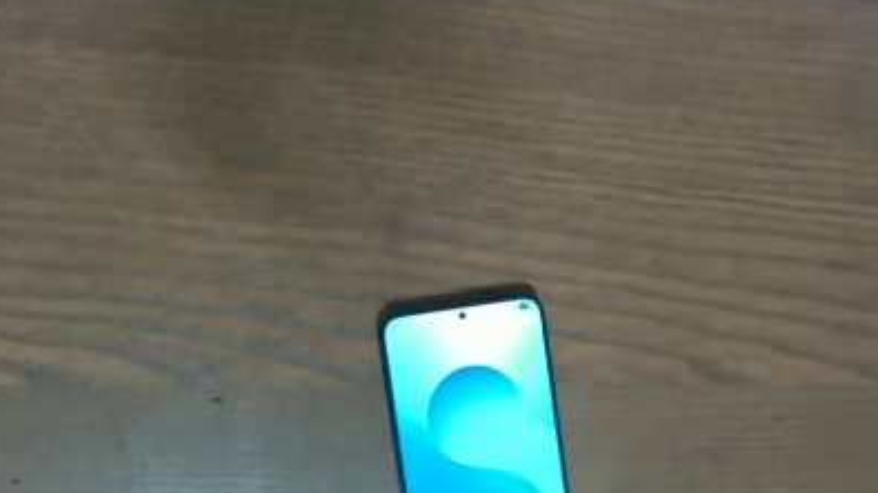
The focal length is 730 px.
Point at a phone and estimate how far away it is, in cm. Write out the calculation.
Position in the image: (476, 429)
Edges: (401, 483), (564, 460)
Size in the image = √((564 − 401)² + (483 − 460)²) = 165 px
Actual size ≈ 7.4 cm
Depth = focal length × actual size / size in the image = 730 × 7.4 / 165 = 32.7 cm
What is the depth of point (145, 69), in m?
0.307
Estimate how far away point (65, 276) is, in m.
0.302
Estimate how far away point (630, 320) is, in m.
0.340
